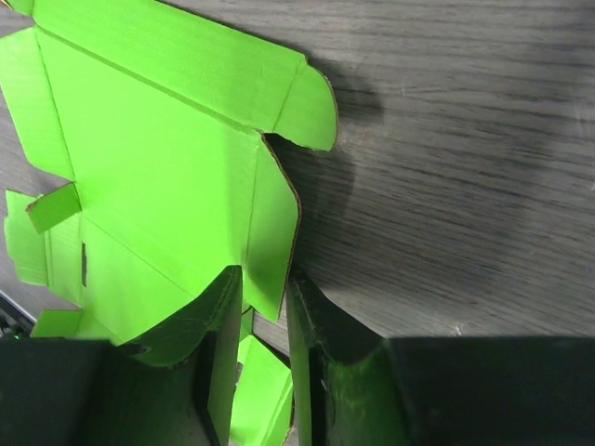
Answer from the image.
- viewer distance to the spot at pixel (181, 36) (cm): 11.9
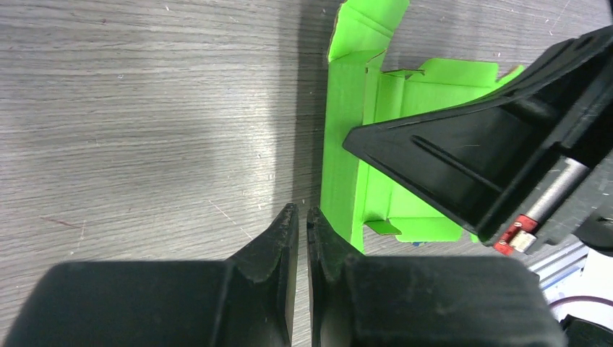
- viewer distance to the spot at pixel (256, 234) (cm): 22.0
